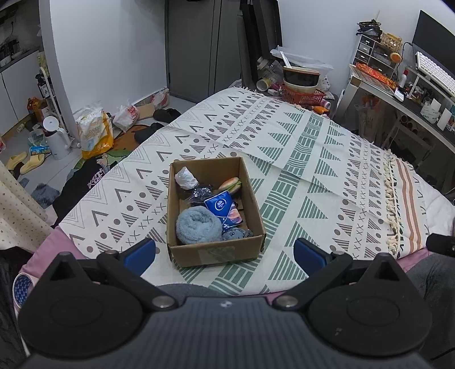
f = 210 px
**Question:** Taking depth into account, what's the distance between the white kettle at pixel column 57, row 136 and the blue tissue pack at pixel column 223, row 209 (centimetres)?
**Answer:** Roughly 131 cm.

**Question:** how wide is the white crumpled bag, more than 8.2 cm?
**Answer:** No.

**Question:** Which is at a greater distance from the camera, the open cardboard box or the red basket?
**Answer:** The red basket.

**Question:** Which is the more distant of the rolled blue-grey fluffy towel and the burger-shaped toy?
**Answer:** The burger-shaped toy.

